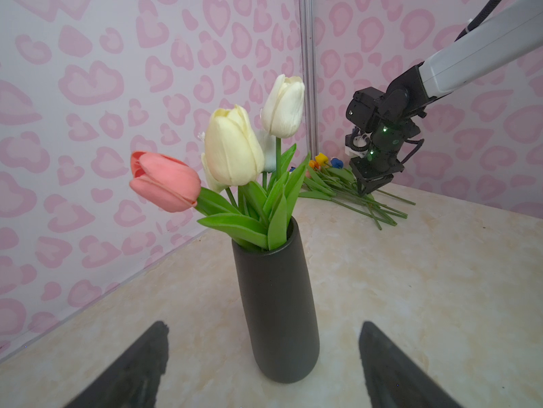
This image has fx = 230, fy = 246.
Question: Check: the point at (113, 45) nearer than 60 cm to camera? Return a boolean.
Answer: True

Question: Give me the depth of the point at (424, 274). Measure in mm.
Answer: 419 mm.

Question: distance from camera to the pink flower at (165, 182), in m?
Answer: 0.137 m.

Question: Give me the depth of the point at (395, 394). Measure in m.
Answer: 0.073 m.

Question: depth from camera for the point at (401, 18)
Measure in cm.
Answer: 55.8 cm.

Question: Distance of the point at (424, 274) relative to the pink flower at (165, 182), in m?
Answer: 0.457 m.

